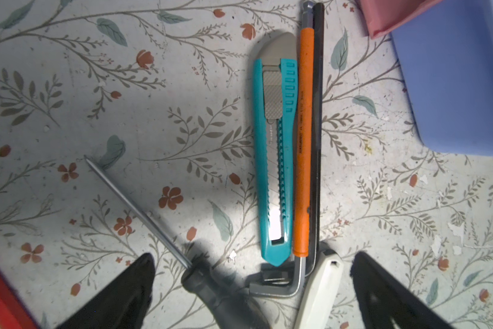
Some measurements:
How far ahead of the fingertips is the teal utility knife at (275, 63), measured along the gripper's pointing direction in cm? 9.2
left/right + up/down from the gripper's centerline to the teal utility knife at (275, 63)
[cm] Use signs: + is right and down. (+1.8, -7.3)
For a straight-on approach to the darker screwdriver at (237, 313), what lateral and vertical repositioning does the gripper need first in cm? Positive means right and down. (-0.9, +6.6)
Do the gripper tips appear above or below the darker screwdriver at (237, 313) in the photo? above
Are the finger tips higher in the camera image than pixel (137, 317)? yes
